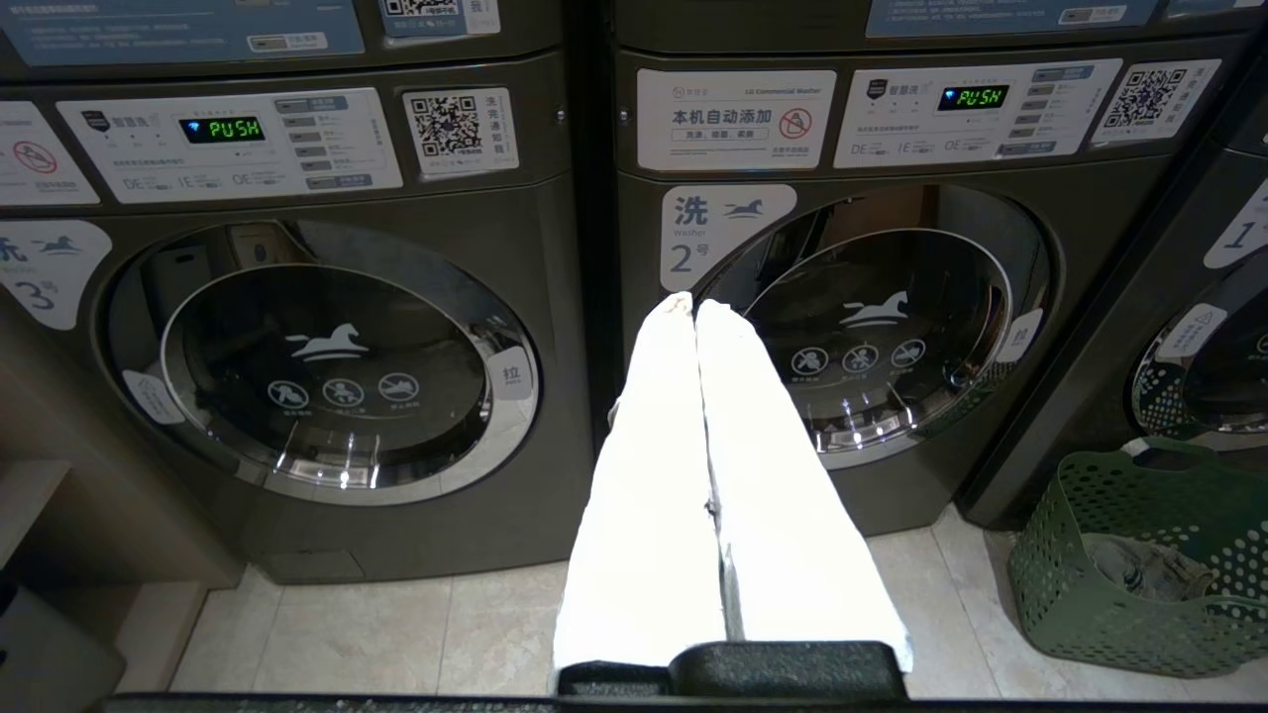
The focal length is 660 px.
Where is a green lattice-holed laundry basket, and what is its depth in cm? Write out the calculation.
Pixel: (1195, 508)
Edge pixels: (1138, 465), (1138, 669)
Span in the image = 669 − 465 = 204 px
True span ≈ 35.0 cm
Depth = focal length × true span / span in the image = 660 × 35.0 / 204 = 113.2 cm
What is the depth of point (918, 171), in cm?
71.2
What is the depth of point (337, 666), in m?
1.184
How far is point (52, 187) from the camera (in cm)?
64.0
